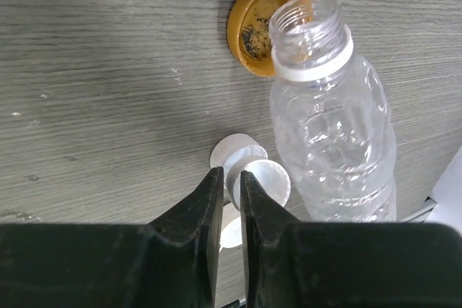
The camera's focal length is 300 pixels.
(1) Which way do you shift the gripper sideways to widen the gap between it and the bottle located at 330,110?
Solution: left
(2) I need the bottle located at 330,110 at the white cap located at 237,155. Do I move it left or right in the picture?
Solution: left
